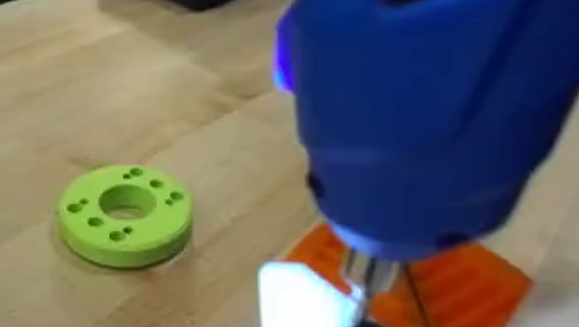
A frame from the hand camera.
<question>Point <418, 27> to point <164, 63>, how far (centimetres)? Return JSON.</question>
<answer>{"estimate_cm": 56.3}</answer>
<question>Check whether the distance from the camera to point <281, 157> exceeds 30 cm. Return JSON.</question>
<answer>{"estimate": true}</answer>
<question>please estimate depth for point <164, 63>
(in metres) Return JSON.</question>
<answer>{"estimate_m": 0.616}</answer>
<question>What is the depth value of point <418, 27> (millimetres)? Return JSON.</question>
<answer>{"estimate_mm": 77}</answer>
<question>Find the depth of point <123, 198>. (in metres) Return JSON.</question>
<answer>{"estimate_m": 0.418}</answer>
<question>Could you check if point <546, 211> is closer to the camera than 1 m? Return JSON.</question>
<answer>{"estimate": true}</answer>
